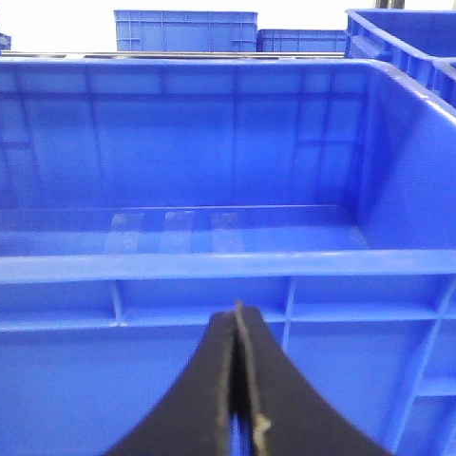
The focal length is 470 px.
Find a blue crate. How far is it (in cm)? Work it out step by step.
Location: (142, 30)
Edge pixels: (117, 30), (256, 30)
Span in the image = 256 - 117 = 139 px
Actual span: about 42.2 cm
Distance from the camera = focal length * actual span / span in the image = 470 * 42.2 / 139 = 142.7 cm
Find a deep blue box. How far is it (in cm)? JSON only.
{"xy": [275, 40], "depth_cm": 172.8}
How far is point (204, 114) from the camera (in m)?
0.463
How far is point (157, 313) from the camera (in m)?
0.189
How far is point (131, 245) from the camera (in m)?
0.462
